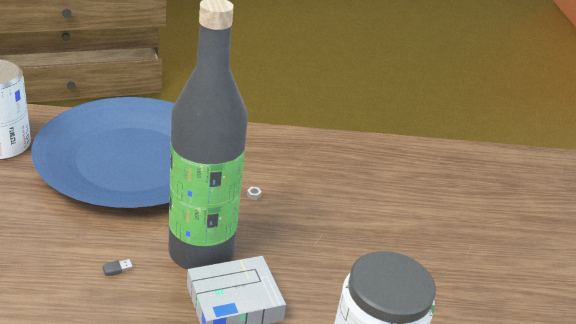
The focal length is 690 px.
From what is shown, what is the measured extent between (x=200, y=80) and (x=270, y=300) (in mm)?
236

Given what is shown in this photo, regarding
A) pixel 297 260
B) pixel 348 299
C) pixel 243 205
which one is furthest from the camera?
pixel 243 205

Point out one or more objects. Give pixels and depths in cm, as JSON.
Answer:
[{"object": "jar", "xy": [387, 291], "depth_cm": 57.3}, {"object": "box", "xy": [236, 293], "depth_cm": 71.3}, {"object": "USB stick", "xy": [116, 267], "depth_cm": 74.7}, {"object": "nut", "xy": [254, 193], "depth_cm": 87.7}]

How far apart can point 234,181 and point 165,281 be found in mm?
140

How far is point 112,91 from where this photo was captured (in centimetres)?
236.0

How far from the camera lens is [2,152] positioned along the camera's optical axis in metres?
0.874

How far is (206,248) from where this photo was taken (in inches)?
29.42

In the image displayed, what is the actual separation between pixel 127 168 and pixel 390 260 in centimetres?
42.4

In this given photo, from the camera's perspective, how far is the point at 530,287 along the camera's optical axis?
2.662 ft

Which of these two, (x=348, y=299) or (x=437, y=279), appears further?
(x=437, y=279)

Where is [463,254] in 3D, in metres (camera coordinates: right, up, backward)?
(0.215, -0.113, -0.843)

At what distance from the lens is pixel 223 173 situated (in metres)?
0.693

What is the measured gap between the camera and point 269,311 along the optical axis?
707 millimetres

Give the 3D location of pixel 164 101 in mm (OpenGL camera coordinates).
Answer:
(-179, 87, -1001)

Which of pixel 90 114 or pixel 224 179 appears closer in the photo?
pixel 224 179

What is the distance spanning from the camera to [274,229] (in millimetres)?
839

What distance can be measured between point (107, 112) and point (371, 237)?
0.415 metres

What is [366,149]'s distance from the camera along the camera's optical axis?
39.54 inches
